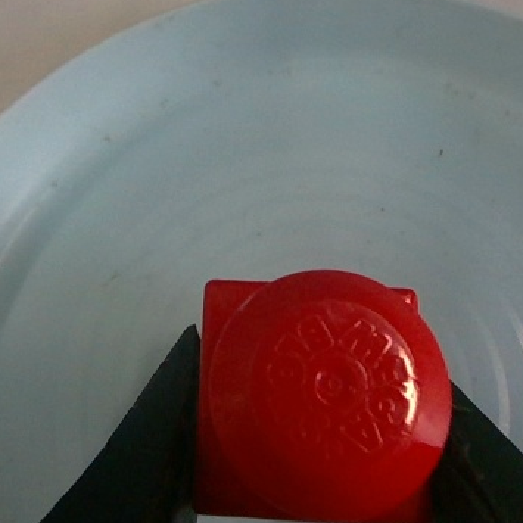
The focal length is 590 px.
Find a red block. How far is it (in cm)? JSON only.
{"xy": [326, 401], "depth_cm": 6.7}
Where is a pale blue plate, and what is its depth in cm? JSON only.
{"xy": [55, 232], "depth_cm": 14.3}
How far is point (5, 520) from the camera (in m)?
0.119
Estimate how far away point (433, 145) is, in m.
0.146
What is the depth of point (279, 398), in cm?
6.8
